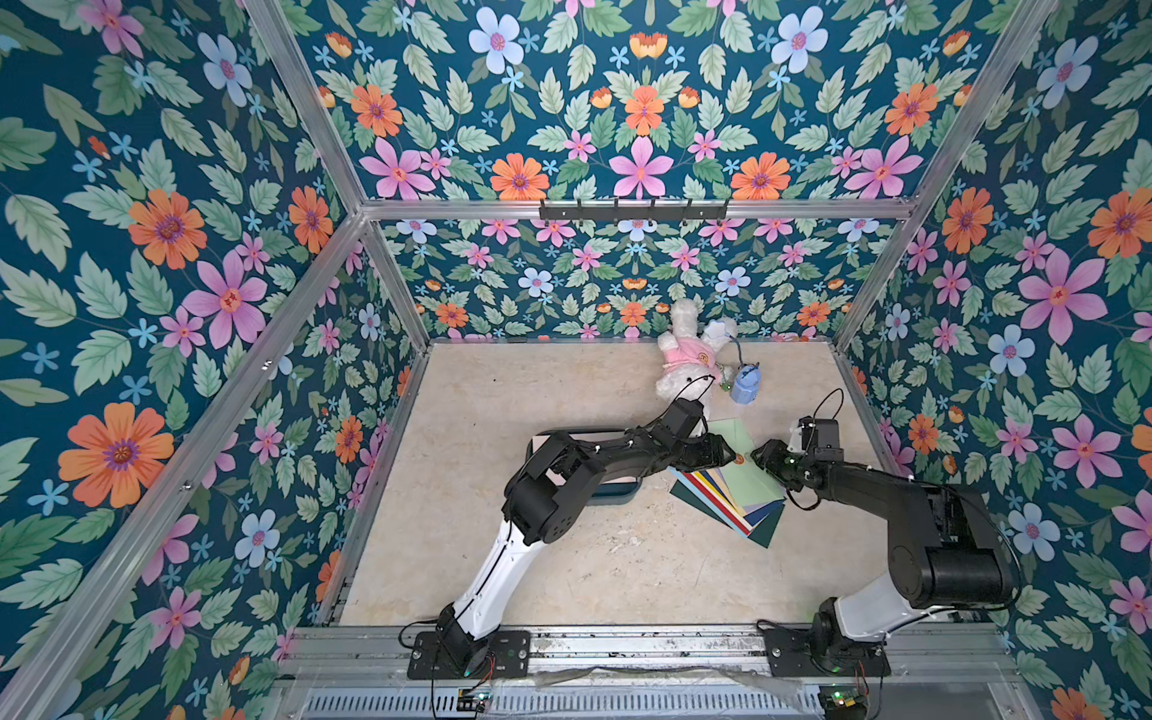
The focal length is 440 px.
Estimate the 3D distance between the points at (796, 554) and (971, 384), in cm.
46.3
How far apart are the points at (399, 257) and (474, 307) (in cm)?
21.2
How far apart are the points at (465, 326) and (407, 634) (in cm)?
75.3
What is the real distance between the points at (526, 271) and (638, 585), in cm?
75.7
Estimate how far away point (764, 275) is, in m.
1.106
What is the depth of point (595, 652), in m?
0.768
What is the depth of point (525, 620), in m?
0.796
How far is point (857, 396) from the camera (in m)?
1.155
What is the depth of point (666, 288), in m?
1.136
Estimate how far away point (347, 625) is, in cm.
79.7
